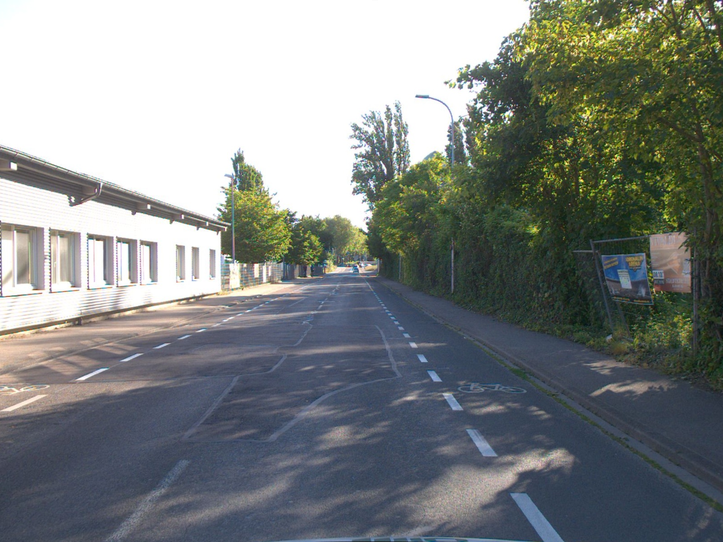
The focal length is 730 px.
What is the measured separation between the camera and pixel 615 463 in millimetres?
6052

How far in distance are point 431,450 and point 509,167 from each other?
1091 cm

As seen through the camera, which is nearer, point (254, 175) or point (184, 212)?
point (184, 212)

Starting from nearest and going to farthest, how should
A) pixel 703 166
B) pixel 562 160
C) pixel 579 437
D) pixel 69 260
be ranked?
pixel 579 437
pixel 703 166
pixel 562 160
pixel 69 260

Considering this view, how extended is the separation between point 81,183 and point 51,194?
1.07 meters

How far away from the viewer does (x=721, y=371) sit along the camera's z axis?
875 cm

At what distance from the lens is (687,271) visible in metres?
10.5

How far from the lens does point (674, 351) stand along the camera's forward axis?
11468 mm

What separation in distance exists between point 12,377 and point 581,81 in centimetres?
926

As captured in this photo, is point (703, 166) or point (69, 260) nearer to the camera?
point (703, 166)

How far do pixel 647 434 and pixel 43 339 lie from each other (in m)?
13.9

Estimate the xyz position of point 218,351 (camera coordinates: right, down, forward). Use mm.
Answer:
(-2715, 1454, 13847)

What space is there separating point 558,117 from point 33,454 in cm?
752

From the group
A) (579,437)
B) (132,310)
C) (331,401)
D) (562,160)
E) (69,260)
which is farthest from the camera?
(132,310)

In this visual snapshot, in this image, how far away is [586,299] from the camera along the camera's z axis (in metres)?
16.4

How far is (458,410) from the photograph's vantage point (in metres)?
8.16

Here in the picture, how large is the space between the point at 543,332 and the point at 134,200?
1379cm

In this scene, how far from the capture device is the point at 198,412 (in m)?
8.05

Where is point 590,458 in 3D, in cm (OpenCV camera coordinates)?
(194, 152, 618)

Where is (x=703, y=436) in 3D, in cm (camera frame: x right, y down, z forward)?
(313, 145, 664)

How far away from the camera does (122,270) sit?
23.9 m

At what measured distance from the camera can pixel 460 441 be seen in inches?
264
